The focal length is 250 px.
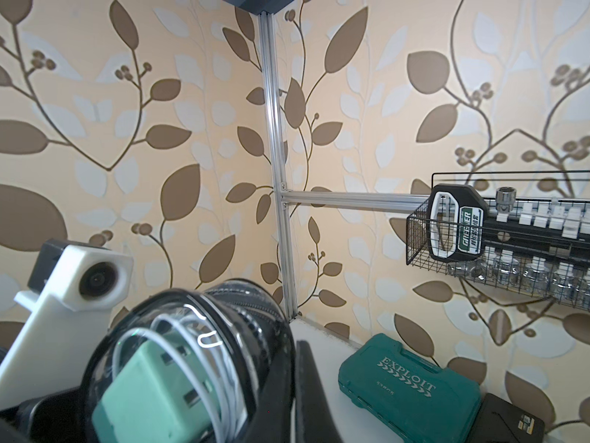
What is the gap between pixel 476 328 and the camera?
1.816 ft

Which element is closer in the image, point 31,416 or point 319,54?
point 31,416

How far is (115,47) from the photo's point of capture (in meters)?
0.500

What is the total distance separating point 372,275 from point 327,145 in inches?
14.34

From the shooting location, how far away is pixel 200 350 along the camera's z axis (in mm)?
90

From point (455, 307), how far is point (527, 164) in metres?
0.305

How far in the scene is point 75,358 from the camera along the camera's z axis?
16.0cm

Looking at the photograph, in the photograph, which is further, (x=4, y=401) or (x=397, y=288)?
(x=397, y=288)

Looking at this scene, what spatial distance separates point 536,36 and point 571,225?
1.003ft

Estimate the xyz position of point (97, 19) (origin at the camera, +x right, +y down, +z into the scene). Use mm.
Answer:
(-396, -375, 474)

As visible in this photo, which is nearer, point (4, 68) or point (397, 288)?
point (4, 68)

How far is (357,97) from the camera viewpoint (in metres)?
0.626

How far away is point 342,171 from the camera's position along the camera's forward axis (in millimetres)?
696

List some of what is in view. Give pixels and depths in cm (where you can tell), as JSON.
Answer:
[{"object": "coiled white cable", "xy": [189, 370]}, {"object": "teal plug adapter", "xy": [150, 399], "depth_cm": 9.3}]

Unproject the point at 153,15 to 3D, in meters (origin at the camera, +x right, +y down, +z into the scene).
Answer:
(-0.323, -0.438, 0.546)

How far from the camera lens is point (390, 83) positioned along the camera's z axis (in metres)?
0.569

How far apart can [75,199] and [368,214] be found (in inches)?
25.99

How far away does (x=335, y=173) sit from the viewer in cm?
71.1
